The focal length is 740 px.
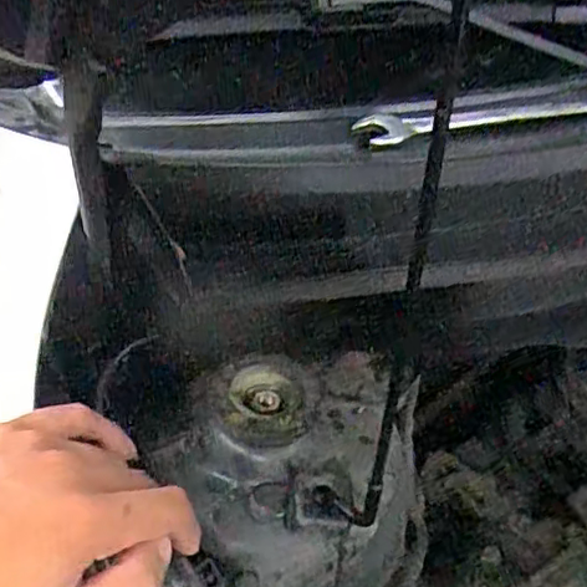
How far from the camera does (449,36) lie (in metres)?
0.495

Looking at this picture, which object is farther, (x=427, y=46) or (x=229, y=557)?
(x=427, y=46)

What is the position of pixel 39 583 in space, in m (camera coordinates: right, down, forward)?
(-0.099, 0.114, 0.286)

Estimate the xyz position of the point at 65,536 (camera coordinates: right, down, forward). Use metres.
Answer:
(-0.090, 0.096, 0.291)

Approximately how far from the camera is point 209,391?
473mm

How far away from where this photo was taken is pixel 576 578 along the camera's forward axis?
552 millimetres

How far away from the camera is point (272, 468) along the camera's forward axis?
44.7 centimetres

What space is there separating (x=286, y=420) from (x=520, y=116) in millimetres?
239

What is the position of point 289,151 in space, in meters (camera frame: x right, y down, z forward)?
(-0.003, -0.085, 0.448)

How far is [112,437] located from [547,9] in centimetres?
39.2

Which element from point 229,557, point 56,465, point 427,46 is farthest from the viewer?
point 427,46

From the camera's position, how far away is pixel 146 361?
1.524 feet

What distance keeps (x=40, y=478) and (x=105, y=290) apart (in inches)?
6.24

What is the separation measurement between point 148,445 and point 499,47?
367mm

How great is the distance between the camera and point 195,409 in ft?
1.529

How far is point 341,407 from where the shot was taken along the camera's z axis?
50.0 cm

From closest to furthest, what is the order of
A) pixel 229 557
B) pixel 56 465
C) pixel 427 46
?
pixel 56 465 → pixel 229 557 → pixel 427 46

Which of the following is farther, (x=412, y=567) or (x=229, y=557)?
(x=412, y=567)

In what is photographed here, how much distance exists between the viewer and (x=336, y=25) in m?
0.462

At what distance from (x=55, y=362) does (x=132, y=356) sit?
0.153 ft

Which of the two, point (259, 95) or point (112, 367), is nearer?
point (112, 367)

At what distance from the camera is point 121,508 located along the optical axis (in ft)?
1.000

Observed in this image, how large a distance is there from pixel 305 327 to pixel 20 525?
0.759 feet
